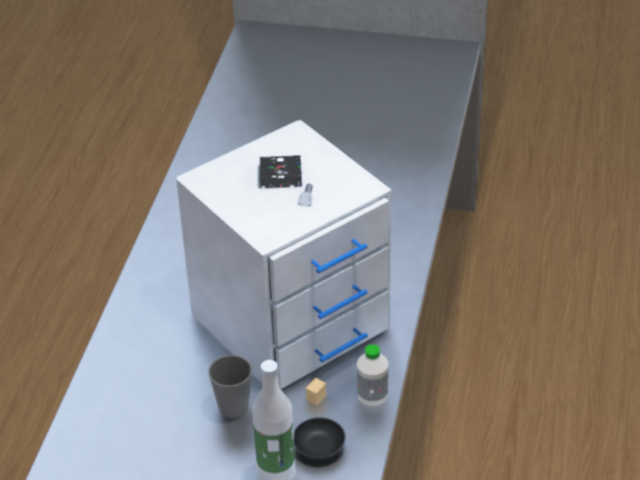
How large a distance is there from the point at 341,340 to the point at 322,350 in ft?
0.167

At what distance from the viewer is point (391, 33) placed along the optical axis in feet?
13.553

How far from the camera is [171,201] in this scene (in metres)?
3.593

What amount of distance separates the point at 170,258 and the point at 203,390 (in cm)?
43.5

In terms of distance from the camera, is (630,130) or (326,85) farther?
(630,130)

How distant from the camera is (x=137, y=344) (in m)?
3.221

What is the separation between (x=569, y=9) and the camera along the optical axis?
17.503 ft

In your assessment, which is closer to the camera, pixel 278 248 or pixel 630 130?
pixel 278 248

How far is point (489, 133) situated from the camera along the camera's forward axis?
15.691 ft

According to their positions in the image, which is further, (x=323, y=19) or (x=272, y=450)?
(x=323, y=19)

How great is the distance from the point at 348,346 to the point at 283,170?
40.2 cm

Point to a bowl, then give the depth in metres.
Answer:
(319,438), 2.997 metres

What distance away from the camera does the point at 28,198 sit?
15.053ft

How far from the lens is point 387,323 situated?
3.211 metres

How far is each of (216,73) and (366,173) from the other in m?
1.088

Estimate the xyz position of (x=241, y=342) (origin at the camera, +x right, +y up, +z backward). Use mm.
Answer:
(-166, -217, -3122)

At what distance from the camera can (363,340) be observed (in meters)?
3.188

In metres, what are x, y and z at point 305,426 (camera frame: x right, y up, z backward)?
(-0.030, -0.380, -3.004)

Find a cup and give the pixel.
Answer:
(231, 384)
